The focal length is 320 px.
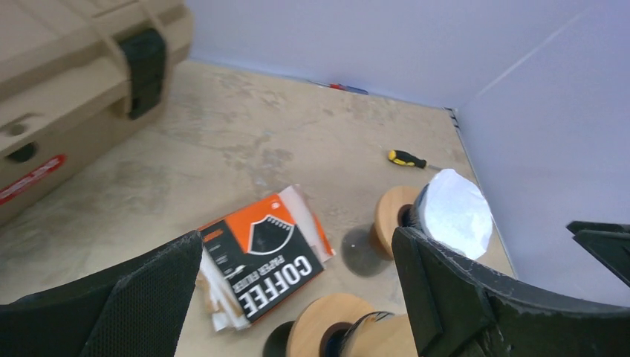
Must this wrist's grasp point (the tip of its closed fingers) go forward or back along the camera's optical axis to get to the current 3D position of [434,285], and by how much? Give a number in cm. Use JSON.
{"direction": "back", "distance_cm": 4.6}

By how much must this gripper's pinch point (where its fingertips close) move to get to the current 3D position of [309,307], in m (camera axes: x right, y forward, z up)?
(-0.003, 0.183, -0.107)

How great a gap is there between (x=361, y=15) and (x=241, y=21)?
8.62 inches

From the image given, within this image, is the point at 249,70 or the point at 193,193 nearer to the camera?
the point at 193,193

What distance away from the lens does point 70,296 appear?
0.244ft

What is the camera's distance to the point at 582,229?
323mm

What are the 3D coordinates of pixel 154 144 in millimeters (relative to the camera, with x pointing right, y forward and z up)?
(-250, 478, 55)

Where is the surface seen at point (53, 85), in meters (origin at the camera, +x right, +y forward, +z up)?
(-0.226, 0.267, 0.081)

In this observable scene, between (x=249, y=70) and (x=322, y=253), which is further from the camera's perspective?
(x=249, y=70)

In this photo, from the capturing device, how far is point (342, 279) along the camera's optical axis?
0.521 meters

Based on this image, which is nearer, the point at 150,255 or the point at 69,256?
the point at 150,255

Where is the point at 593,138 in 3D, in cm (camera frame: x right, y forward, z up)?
(55.9, 64.4, 8.7)

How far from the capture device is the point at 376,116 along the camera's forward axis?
2.427 ft

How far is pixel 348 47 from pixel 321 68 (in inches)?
2.86

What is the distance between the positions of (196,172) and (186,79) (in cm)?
18.2

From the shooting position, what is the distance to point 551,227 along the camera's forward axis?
2.316 ft

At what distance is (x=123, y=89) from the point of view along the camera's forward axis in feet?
1.041

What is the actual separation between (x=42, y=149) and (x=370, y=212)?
482 mm

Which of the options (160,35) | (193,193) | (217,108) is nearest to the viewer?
(160,35)

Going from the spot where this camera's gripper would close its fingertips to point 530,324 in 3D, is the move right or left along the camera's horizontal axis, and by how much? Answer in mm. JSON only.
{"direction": "right", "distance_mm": 47}

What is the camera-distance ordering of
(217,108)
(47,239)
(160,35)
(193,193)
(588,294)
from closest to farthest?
(160,35), (47,239), (193,193), (217,108), (588,294)

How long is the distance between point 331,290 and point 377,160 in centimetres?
29.5

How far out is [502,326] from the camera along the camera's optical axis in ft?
0.219

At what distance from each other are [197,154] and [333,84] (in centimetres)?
36.6

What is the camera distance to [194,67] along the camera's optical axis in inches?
22.57

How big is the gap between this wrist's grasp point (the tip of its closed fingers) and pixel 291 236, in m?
0.313

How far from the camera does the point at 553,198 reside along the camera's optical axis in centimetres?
70.5
